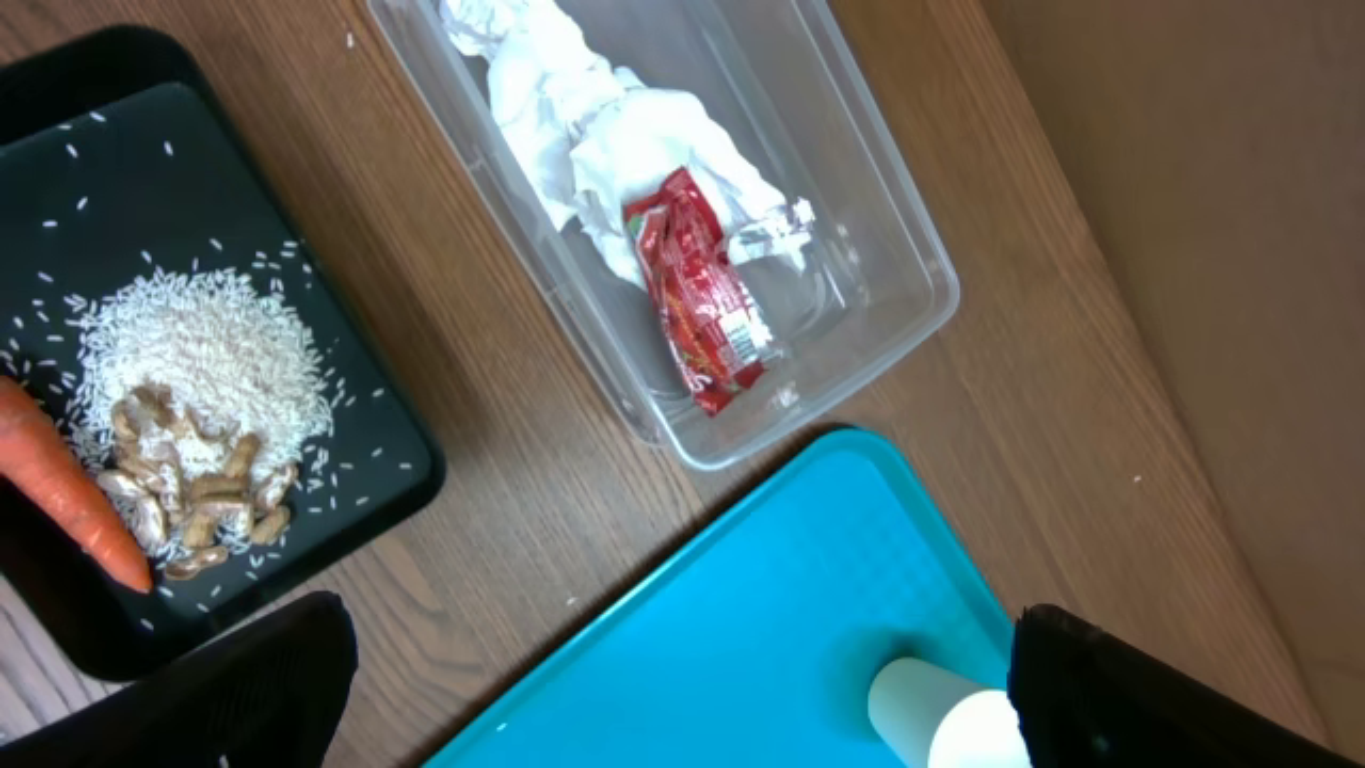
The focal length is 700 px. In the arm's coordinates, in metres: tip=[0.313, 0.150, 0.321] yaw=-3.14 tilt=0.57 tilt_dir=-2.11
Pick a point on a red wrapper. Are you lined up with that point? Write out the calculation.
Red wrapper: at (717, 333)
Spot straight below the gripper: (507, 455)
Gap right in the picture ≈ 0.112 m
Gap up in the picture ≈ 0.072 m
Picture right, in the arm's axes = (cos(yaw), sin(yaw)) = (cos(-3.14), sin(-3.14)) = (-1.000, -0.002)
Picture up, in the arm's axes = (-sin(yaw), cos(yaw)) = (0.002, -1.000)
Move = gap right × picture right + gap up × picture up = 0.112 × (-1.000, -0.002) + 0.072 × (0.002, -1.000) = (-0.112, -0.072) m
Target = tip + move = (0.313, 0.150) + (-0.112, -0.072) = (0.201, 0.078) m
Length of the move = √((-0.112)² + (-0.072)²) = 0.133 m
Lined up (within 0.02 m)? 0.133 ≥ 0.02, so no
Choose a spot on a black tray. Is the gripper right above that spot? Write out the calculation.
Black tray: at (178, 201)
Spot straight below the gripper: (507, 455)
Gap right in the picture ≈ -0.170 m
Gap up in the picture ≈ 0.134 m
Picture right, in the arm's axes = (cos(yaw), sin(yaw)) = (cos(-3.14), sin(-3.14)) = (-1.000, -0.002)
Picture up, in the arm's axes = (-sin(yaw), cos(yaw)) = (0.002, -1.000)
Move = gap right × picture right + gap up × picture up = -0.170 × (-1.000, -0.002) + 0.134 × (0.002, -1.000) = (0.170, -0.134) m
Target = tip + move = (0.313, 0.150) + (0.170, -0.134) = (0.483, 0.016) m
Length of the move = √(0.170² + (-0.134)²) = 0.216 m
Lined up (within 0.02 m)? 0.216 ≥ 0.02, so no
